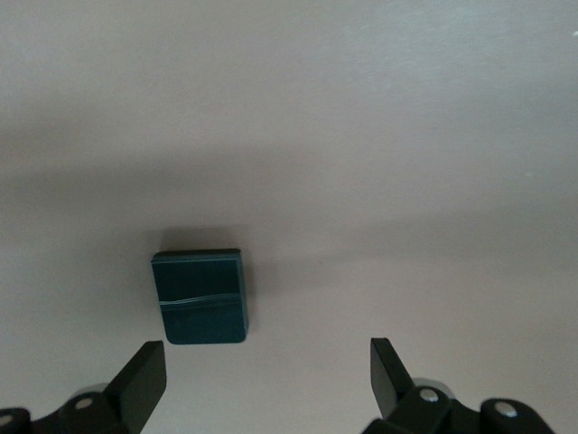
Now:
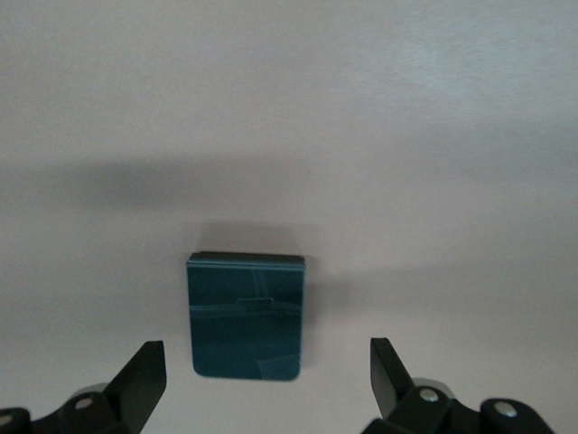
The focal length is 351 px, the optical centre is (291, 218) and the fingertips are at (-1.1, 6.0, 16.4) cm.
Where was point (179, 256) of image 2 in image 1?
[144, 255]
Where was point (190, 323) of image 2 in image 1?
[160, 309]
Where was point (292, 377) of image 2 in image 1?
[240, 340]
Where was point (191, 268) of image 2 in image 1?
[157, 265]
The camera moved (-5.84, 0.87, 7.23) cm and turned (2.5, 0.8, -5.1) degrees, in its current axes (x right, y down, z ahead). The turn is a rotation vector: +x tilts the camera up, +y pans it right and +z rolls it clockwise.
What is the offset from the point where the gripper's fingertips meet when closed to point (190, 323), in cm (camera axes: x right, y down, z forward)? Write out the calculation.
Match in image 1: (160, 309)
Lens distortion: small
With the camera's turn undone = (160, 309) rotated by (-2.5, -0.8, 5.1) degrees = (144, 314)
Disparity in x = 144 - 190 = -46 px
Pixels from centre = 144 - 291 = -147 px
Depth = (focal length * move right - pixels from centre * move ahead) / disparity = (351 * (-5.84) - (-147) * 7.23) / (-46) = (-2049.84 - (-1062.81)) / (-46) = -987.03 / (-46) = 21.5 cm
Right of the camera = (x - centre x) * depth / focal length = (190 - 291) * 21.5 / 351 = -6.2 cm
Down from the camera = (y - centre y) * depth / focal length = (323 - 218) * 21.5 / 351 = 6.4 cm
Offset = (right, down, depth) - fingertips = (-6.2, 6.4, 21.5) - (-1.1, 6.0, 16.4) = (-5.1, 0.4, 5.1) cm
Between the fingers? no
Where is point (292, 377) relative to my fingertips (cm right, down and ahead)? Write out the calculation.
Match in image 1: (240, 340)
Lens distortion: small
With the camera's turn undone = (240, 340) rotated by (-2.5, -0.8, 5.1) degrees = (223, 352)
Disparity in x = 223 - 292 = -69 px
Pixels from centre = 223 - 291 = -68 px
Depth = (focal length * move right - pixels from centre * move ahead) / disparity = (351 * (-5.84) - (-68) * 7.23) / (-69) = (-2049.84 - (-491.64)) / (-69) = -1558.2 / (-69) = 22.6 cm
Right of the camera = (x - centre x) * depth / focal length = (292 - 291) * 22.6 / 351 = 0.1 cm
Down from the camera = (y - centre y) * depth / focal length = (377 - 218) * 22.6 / 351 = 10.2 cm
Offset = (right, down, depth) - fingertips = (0.1, 10.2, 22.6) - (-1.1, 6.0, 16.4) = (1.2, 4.2, 6.2) cm
Between the fingers? no
